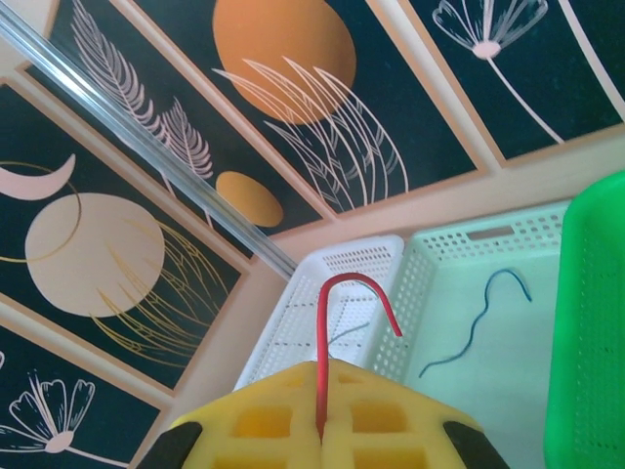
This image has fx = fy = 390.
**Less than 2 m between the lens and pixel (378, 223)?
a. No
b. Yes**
b.

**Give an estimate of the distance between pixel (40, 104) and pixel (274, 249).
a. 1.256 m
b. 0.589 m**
b.

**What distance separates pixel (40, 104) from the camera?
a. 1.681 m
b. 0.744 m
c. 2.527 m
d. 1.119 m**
b.

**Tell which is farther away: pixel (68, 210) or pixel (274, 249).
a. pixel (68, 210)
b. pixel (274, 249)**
b.

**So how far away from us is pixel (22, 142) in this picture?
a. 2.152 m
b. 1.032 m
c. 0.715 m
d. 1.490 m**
c.

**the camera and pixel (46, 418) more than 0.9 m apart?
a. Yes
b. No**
b.

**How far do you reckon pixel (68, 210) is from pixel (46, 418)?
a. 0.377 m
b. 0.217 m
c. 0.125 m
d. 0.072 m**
a.

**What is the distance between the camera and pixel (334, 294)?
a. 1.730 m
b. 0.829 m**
b.

